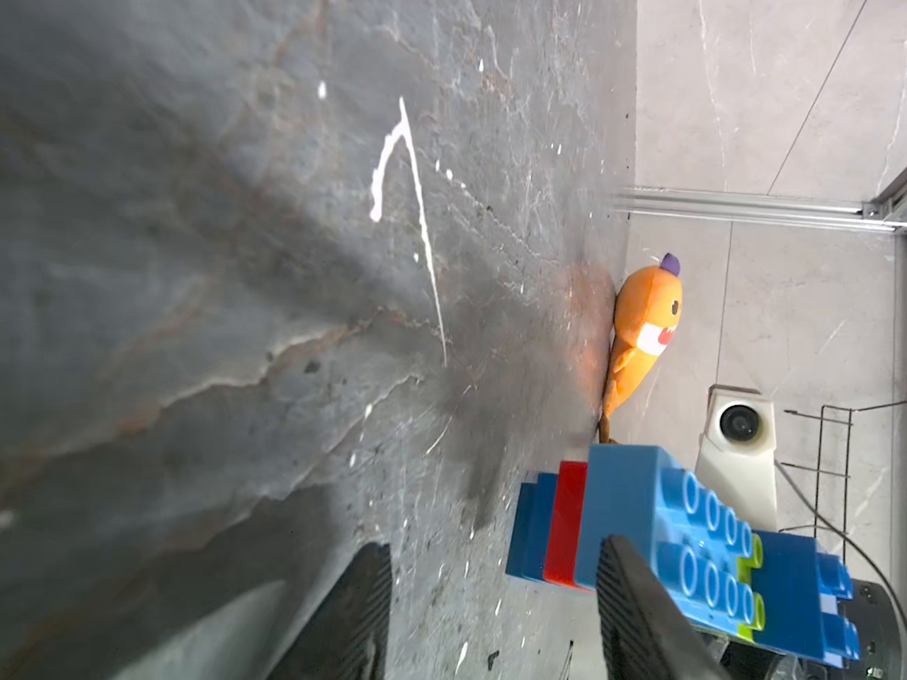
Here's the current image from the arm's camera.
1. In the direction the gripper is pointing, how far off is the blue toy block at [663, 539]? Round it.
About 3 cm
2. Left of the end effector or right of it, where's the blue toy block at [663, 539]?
Right
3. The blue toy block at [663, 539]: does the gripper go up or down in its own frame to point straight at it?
Down
